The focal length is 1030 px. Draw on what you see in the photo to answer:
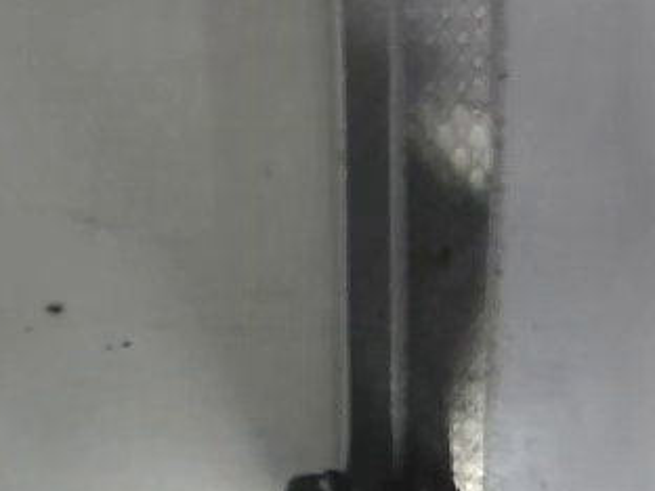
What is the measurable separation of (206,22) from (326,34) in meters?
0.012

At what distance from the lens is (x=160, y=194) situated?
109 millimetres

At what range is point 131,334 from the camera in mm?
115

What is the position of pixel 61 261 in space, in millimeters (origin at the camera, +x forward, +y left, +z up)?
(112, 29, -2)

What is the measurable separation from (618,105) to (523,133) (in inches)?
0.40

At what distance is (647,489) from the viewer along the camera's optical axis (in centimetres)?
12.1

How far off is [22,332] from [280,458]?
3.3 cm

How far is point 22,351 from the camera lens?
115 mm

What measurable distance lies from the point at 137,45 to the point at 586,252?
0.052m

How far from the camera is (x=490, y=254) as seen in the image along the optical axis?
0.367 ft

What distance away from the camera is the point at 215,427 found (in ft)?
0.390

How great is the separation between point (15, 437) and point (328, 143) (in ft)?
0.162

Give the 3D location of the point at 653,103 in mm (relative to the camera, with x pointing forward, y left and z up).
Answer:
(108, -34, 15)

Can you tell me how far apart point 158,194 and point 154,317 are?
0.047 ft

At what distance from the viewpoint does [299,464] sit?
122mm

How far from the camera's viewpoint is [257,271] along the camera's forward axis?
0.368ft

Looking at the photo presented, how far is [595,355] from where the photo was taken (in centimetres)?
11.6

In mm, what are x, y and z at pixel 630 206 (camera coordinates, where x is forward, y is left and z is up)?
(112, -33, 4)
